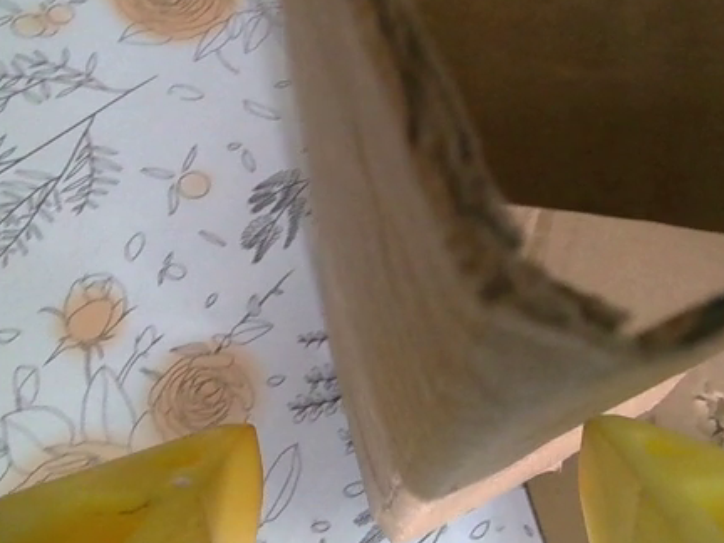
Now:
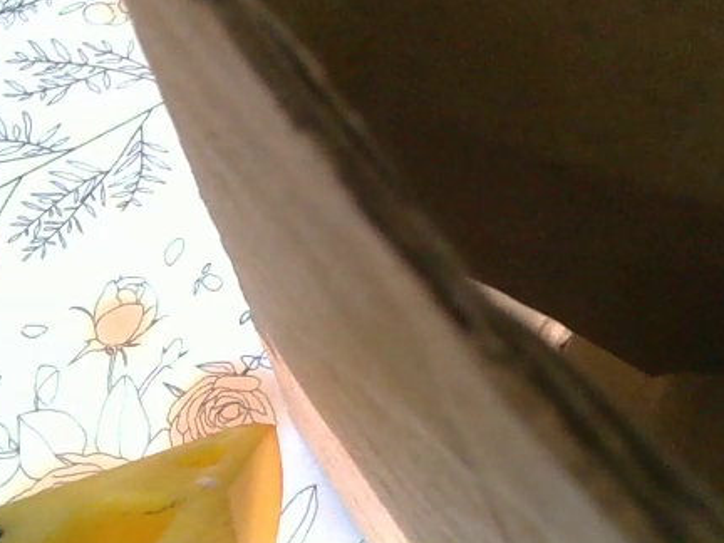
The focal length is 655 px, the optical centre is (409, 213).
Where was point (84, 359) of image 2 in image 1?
[60, 356]
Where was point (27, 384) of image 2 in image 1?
[7, 386]
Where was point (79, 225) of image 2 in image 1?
[37, 231]
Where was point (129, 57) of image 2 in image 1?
[66, 66]
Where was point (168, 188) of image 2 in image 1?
[121, 187]
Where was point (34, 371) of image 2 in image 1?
[12, 373]
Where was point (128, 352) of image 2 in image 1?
[102, 345]
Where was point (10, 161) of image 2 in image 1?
out of view
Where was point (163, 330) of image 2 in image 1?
[134, 321]
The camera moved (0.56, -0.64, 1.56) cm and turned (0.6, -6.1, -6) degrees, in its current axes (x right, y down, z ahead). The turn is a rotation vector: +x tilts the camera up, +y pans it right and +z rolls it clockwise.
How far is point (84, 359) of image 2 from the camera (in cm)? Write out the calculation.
In image 1: (60, 356)
Lens distortion: small
With the camera's turn undone = (60, 356) rotated by (-0.6, 6.1, 6) degrees = (132, 324)
Parallax in x = 132 - 84 = 48 px
Pixels from centre = 132 - 409 = -277 px
Depth = (focal length × move right - pixels from centre × move ahead) / parallax = (655 × 0.56 - (-277) × 1.56) / 48 = (366.8 - (-432.12)) / 48 = 798.92 / 48 = 16.6 cm
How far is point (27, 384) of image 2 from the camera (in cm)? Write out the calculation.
In image 1: (7, 386)
Lens distortion: small
With the camera's turn undone = (7, 386) rotated by (-0.6, 6.1, 6) degrees = (82, 346)
Parallax in x = 82 - 27 = 55 px
Pixels from centre = 82 - 409 = -327 px
Depth = (focal length × move right - pixels from centre × move ahead) / parallax = (655 × 0.56 - (-327) × 1.56) / 55 = (366.8 - (-510.12)) / 55 = 876.92 / 55 = 15.9 cm
